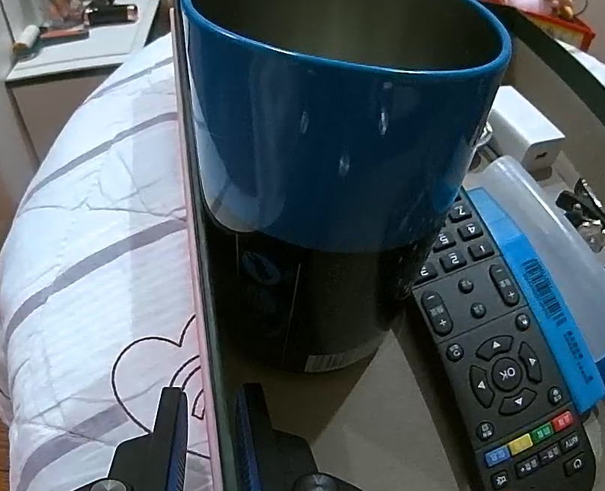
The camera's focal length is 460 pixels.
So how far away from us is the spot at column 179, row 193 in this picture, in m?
Depth: 0.196 m.
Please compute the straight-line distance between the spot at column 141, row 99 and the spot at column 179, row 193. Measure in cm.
Looks like 8.6 cm.
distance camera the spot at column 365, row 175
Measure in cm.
8.5 cm from the camera.
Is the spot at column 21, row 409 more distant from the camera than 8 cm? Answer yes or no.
yes
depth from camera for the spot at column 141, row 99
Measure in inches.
Estimated at 9.6 in.
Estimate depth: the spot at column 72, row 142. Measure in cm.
Around 22.2 cm.
